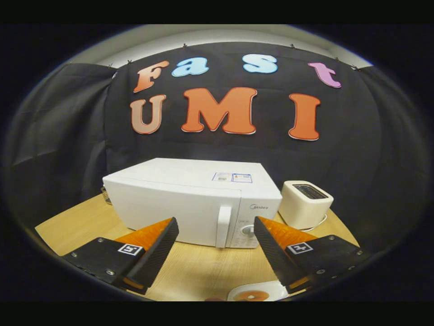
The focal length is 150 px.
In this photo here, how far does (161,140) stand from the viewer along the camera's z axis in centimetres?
84.6

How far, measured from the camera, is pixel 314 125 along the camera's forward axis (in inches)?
24.69

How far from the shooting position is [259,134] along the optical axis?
27.86 inches

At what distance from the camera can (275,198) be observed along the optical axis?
25.5 centimetres

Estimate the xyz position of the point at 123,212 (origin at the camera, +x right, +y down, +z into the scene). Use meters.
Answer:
(-0.269, 0.159, 0.338)

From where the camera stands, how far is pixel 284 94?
0.632 meters

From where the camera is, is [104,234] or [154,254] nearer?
[154,254]

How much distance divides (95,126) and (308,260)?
1.325m

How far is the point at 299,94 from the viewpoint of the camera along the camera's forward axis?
0.611 meters

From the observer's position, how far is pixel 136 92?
82.9 centimetres

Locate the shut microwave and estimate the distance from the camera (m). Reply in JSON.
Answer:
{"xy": [190, 201], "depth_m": 0.284}

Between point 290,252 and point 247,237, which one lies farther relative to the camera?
point 247,237

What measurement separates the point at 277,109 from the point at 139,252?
0.785 m

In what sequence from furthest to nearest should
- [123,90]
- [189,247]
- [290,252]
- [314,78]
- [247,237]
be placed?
[123,90] > [314,78] > [189,247] > [247,237] > [290,252]

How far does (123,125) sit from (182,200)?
950 mm

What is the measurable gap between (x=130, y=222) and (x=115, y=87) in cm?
117.3

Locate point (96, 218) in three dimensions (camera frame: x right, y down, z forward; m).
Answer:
(-0.507, 0.258, 0.419)

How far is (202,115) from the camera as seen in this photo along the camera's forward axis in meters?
0.754
